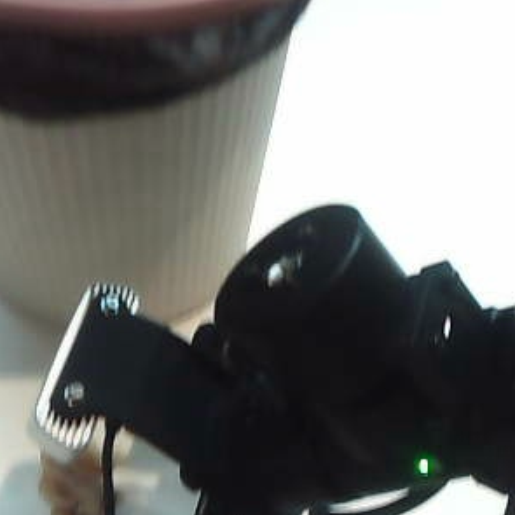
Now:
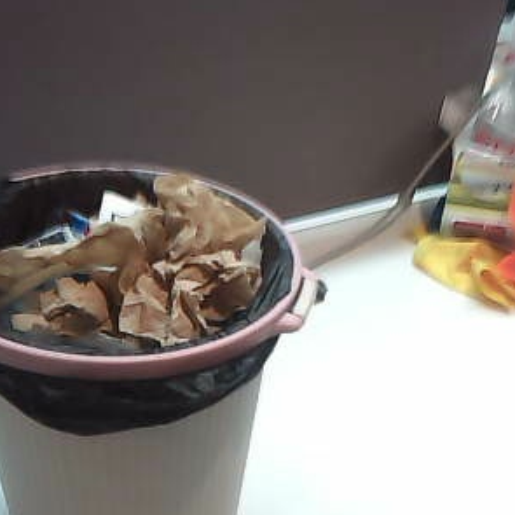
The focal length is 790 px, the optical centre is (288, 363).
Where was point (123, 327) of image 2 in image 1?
out of view
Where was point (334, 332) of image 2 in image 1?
[370, 33]
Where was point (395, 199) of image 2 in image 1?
out of view
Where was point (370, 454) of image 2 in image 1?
[407, 187]
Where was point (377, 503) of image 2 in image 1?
[413, 245]
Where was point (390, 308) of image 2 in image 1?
[441, 5]
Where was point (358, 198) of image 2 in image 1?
out of view
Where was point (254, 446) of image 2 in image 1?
[266, 169]
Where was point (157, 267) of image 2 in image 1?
out of view
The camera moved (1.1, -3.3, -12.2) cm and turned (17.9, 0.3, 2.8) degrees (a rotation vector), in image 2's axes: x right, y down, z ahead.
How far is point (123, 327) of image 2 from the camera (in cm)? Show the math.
In image 1: out of view, so can't triangulate
Depth ~ 48.5 cm
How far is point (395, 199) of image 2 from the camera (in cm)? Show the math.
In image 1: out of view, so can't triangulate
Depth ~ 118.2 cm
